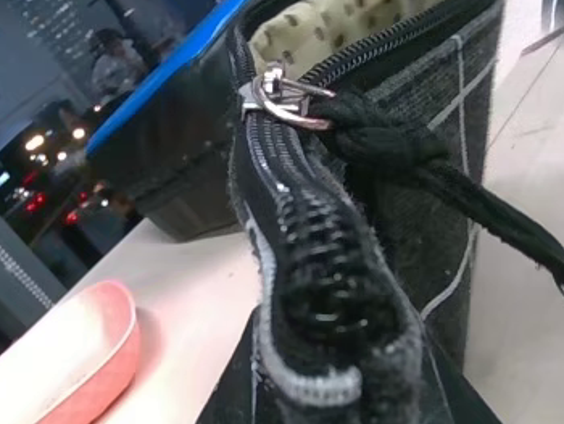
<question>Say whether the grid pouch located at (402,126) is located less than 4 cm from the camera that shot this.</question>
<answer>No.</answer>
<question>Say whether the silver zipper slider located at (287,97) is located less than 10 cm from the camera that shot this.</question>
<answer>Yes.</answer>
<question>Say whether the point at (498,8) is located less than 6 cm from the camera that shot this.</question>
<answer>No.</answer>
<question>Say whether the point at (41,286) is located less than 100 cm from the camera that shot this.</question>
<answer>Yes.</answer>
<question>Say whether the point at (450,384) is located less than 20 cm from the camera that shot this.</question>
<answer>Yes.</answer>
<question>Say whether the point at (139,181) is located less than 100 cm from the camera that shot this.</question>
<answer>Yes.</answer>
